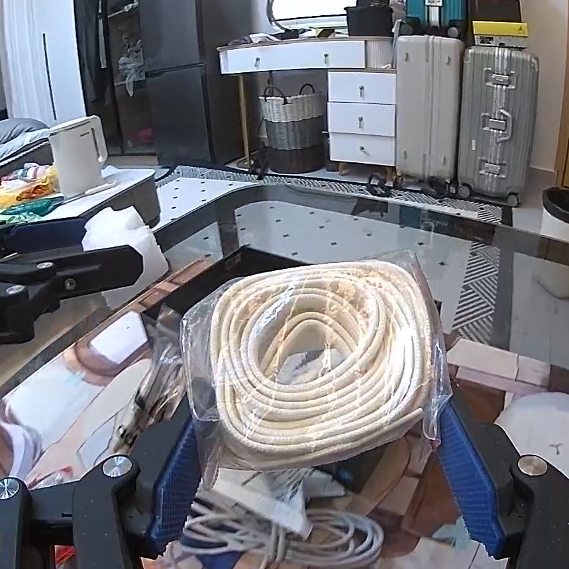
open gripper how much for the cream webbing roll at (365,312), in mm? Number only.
63

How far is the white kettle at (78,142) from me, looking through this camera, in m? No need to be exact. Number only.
0.97

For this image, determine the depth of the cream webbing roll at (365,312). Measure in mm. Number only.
126

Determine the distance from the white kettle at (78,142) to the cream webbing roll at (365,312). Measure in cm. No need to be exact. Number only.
120

